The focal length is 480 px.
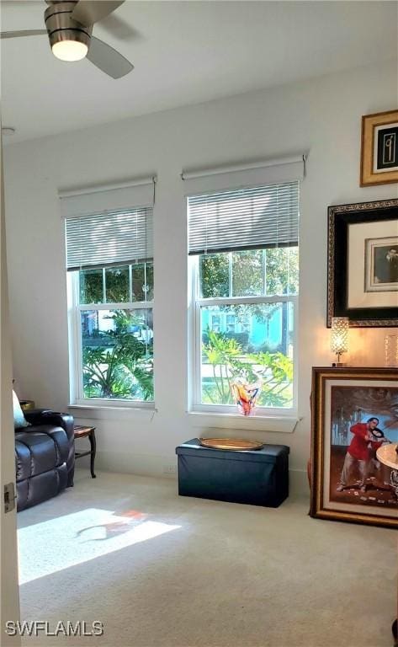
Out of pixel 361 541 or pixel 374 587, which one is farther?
pixel 361 541

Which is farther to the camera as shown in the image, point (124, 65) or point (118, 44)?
point (118, 44)

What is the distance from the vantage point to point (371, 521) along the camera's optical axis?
2934 mm

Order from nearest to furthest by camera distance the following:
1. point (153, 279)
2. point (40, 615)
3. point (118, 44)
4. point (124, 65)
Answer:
1. point (40, 615)
2. point (124, 65)
3. point (118, 44)
4. point (153, 279)

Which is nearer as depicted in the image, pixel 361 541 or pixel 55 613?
pixel 55 613

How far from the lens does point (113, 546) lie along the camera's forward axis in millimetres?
2721

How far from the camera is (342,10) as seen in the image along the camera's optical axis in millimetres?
2604

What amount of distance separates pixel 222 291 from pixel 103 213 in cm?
131

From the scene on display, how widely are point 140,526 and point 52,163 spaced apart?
3.27 metres

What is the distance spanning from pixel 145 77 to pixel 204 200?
988mm

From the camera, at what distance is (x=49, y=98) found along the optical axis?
3613 mm

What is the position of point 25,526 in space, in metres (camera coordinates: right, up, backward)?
(-1.10, -1.29, -3.03)

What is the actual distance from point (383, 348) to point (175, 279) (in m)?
1.70

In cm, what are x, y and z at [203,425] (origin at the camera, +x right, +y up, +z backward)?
(3, -83, -388)

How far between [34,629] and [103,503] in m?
1.41

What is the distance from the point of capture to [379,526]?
2.91 metres

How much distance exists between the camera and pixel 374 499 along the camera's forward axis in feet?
9.75

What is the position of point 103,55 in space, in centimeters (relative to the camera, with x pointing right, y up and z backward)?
(-47, 132, -236)

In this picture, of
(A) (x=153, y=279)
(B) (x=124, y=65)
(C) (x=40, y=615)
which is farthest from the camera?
(A) (x=153, y=279)

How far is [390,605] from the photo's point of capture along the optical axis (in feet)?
6.90

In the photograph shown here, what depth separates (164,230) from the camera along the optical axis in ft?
13.1

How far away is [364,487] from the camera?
3.01m

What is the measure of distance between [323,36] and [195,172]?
1330 millimetres
